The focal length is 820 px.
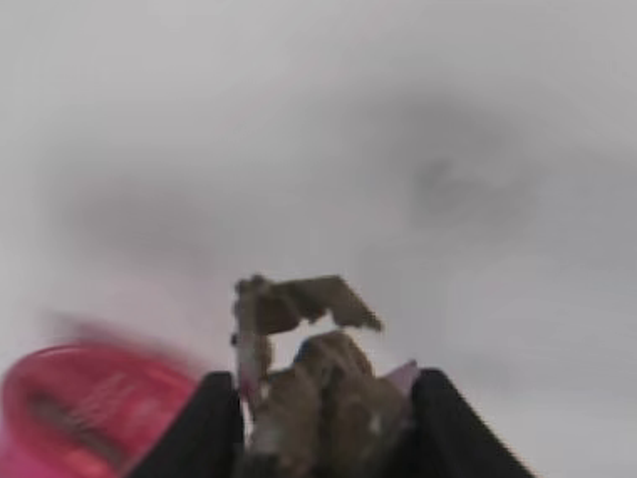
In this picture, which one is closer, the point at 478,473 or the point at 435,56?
the point at 478,473

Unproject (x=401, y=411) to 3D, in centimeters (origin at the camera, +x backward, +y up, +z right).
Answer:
(-9.9, -2.1, 1.0)

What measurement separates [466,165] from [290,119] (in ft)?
0.103

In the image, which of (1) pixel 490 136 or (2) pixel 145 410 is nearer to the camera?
(1) pixel 490 136

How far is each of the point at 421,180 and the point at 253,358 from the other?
0.055 m

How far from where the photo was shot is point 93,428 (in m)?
0.150

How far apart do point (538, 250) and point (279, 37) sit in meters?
0.058

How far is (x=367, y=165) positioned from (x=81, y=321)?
7.1 cm

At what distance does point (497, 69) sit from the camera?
131mm

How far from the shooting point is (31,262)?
16.7cm

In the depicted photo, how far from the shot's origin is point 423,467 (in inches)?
3.84

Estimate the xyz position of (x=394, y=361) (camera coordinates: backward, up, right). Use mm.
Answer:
(-160, -24, 15)

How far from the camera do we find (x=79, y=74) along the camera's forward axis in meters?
0.147

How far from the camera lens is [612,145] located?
0.436 ft

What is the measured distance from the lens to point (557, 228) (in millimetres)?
141

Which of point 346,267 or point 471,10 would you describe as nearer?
point 471,10

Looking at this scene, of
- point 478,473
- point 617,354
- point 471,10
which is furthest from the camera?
point 617,354

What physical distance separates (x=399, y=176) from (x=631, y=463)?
0.072m

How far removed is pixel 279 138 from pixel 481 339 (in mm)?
53

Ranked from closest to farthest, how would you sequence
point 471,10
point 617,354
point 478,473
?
point 478,473 → point 471,10 → point 617,354

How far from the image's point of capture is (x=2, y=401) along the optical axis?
0.151 metres

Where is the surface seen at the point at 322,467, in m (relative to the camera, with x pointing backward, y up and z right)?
(-0.093, -0.025, 0.000)

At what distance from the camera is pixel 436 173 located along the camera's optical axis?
5.56 inches
